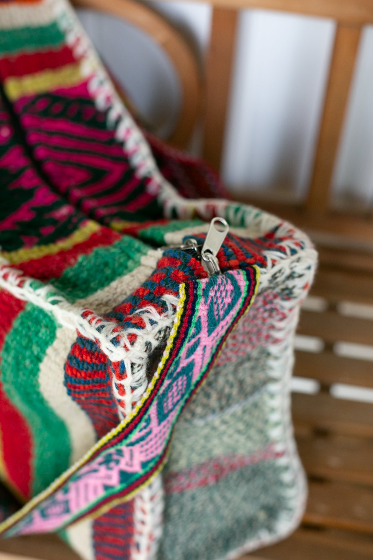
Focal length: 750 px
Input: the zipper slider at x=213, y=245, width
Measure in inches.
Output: Maybe 0.4 inches.
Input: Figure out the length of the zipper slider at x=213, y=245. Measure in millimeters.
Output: Around 37 millimeters, longest side.
